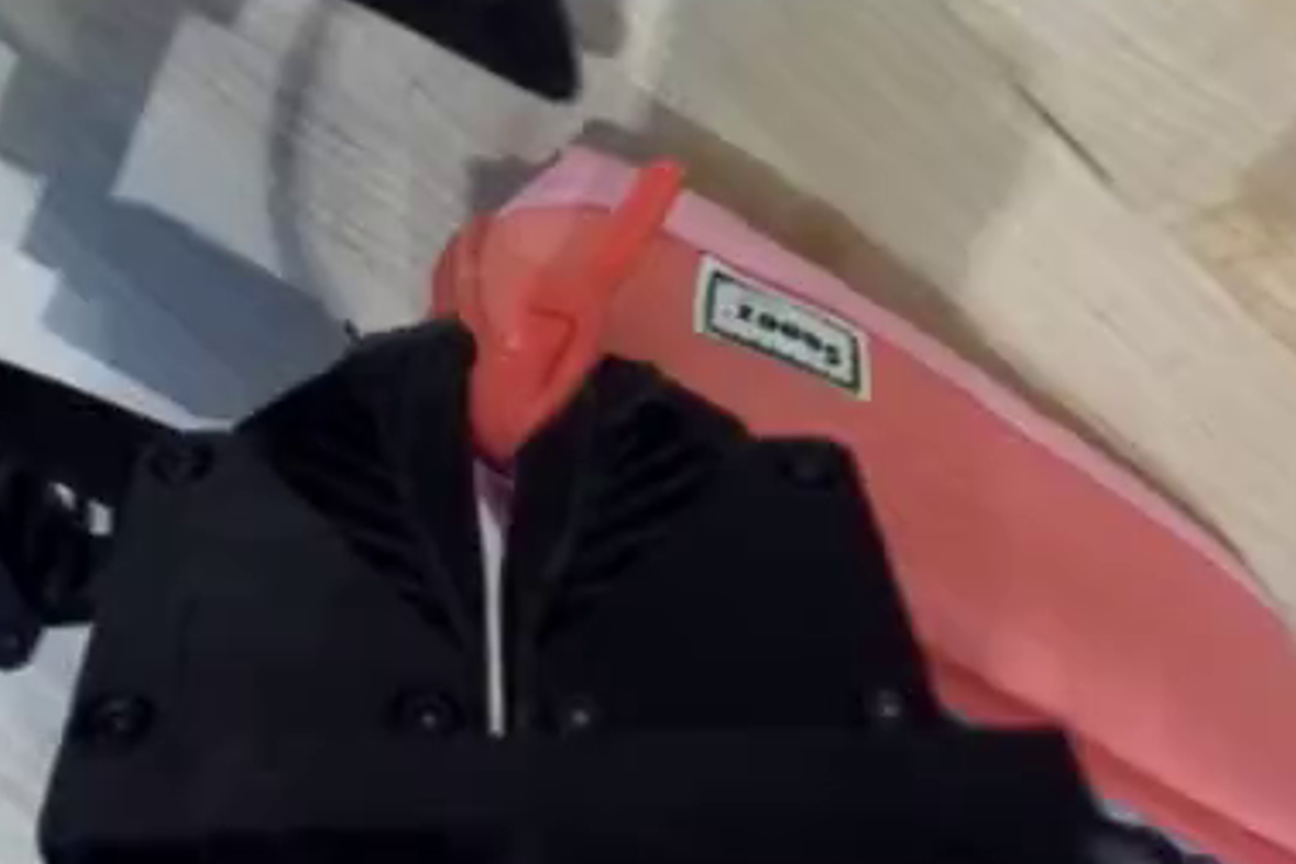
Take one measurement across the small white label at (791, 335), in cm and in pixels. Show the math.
Physical size ≈ 3.6 cm
Edges: (699, 291), (868, 373)
Size in the image = √((868 - 699)² + (373 - 291)²) = 188 px
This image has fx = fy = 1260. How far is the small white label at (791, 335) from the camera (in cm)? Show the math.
Distance from the camera = focal length · physical size / size in the image = 1260 · 3.6 / 188 = 24.1 cm
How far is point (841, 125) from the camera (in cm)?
28.7
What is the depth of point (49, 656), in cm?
36.5
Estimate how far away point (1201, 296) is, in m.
0.287
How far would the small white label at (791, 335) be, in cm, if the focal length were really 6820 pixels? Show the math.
Distance from the camera = focal length · physical size / size in the image = 6820 · 3.6 / 188 = 130.6 cm
